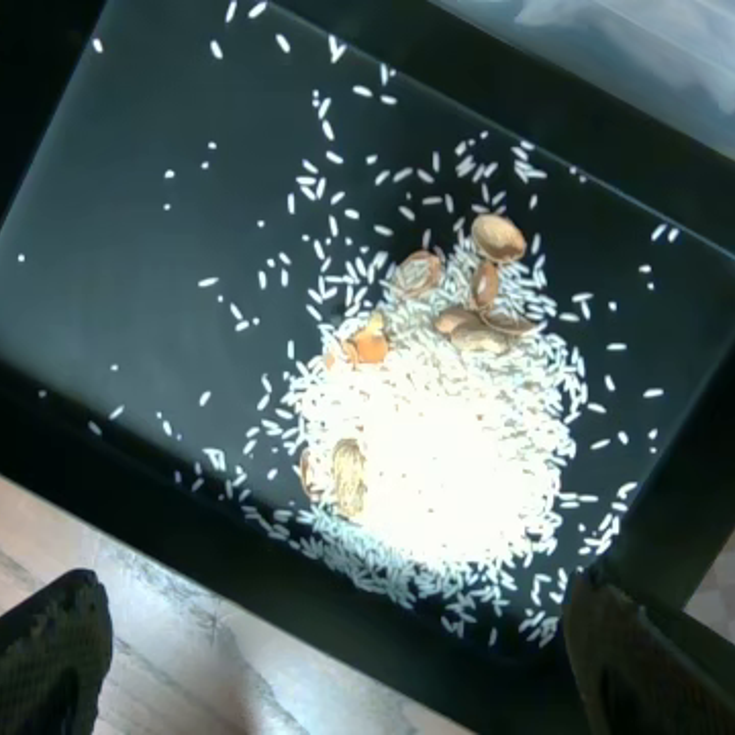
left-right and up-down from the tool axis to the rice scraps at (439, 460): Right by 3.9 centimeters; down by 6.1 centimeters
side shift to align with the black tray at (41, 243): Left by 10.5 centimeters
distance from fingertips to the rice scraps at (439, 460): 14.7 centimeters
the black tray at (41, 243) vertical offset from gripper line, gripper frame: Up by 0.7 centimeters
